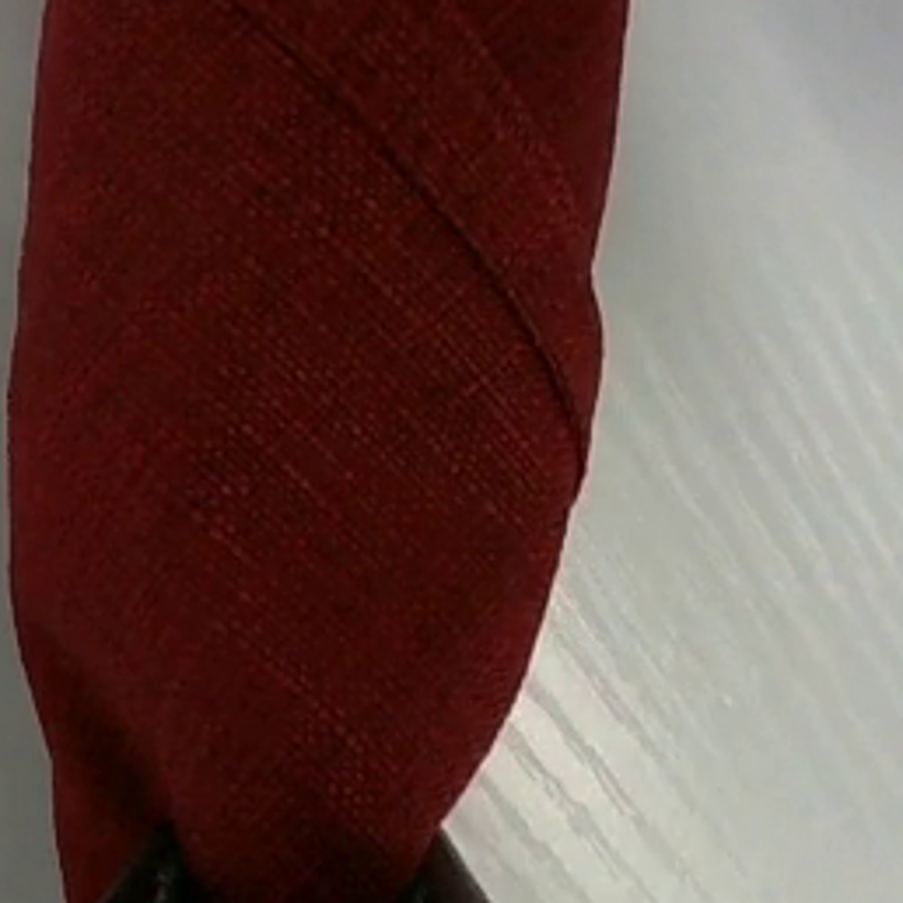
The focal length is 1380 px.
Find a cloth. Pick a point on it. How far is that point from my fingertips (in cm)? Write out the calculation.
Where the fingertips would meet: at (287, 825), depth: about 14.9 cm
Cloth: at (309, 351), depth: about 12.1 cm
Ahead = object depth - fingertip depth = 12.1 - 14.9 = -2.8 cm
Right of the fingertips: about 0.2 cm
Down from the fingertips: about -4.5 cm
Straight-line distance = sqrt(ahead^2 + right^2 + down^2) = sqrt((-2.8)^2 + 0.2^2 + (-4.5)^2) = 5.3 cm
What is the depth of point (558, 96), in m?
0.127
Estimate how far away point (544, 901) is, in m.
0.174
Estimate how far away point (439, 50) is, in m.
0.119
